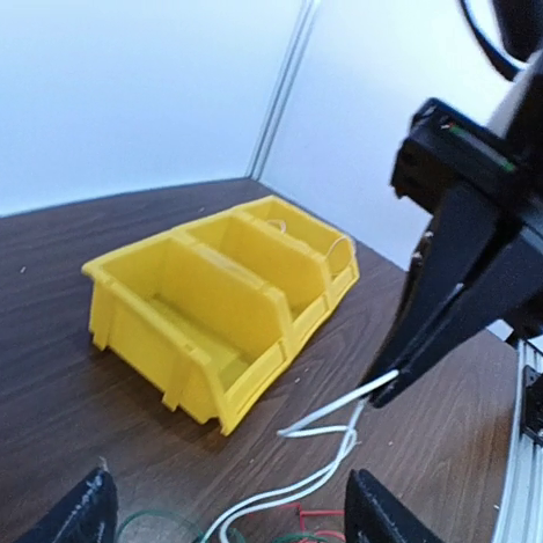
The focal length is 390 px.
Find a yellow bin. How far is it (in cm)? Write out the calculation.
Pixel: (210, 306)
Opposite edges: (156, 235), (295, 354)
Size in the image = √((295 - 156)² + (354 - 235)²) = 183 px
True size ≈ 18.2 cm
Distance = focal length · true size / size in the image = 390 · 18.2 / 183 = 38.8 cm
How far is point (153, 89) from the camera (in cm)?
59.2
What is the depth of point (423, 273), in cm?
11.5
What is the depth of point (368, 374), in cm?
12.3
